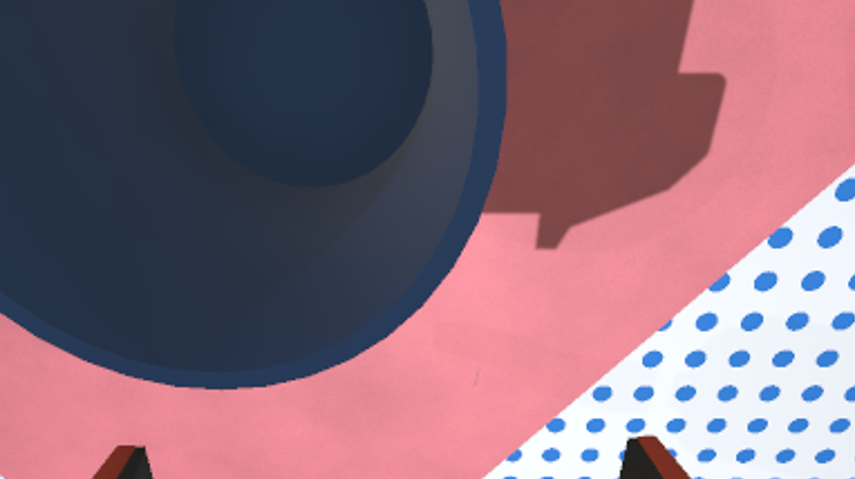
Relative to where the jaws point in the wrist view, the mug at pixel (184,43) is 7.3 centimetres up.
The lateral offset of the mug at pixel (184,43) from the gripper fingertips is 5.2 centimetres left.
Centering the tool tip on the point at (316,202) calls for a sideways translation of 1.8 centimetres left.
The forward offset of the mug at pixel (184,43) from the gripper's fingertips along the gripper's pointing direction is 7.6 centimetres.
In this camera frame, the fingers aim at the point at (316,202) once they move up.
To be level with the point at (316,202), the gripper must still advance 6.1 centimetres.
